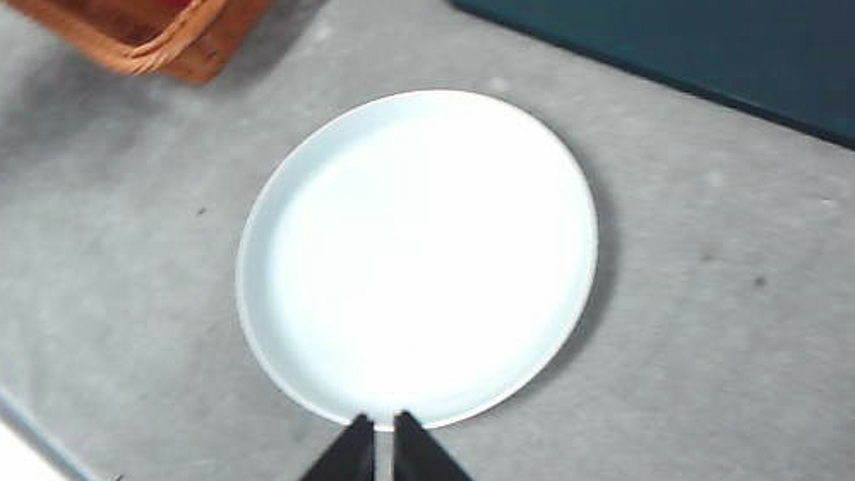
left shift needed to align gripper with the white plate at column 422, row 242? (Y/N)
N
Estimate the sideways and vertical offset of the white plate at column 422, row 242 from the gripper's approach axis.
2.2 cm right, 6.8 cm down
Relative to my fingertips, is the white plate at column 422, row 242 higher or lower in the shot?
higher
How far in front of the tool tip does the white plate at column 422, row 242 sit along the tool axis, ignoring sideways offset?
27.3 cm
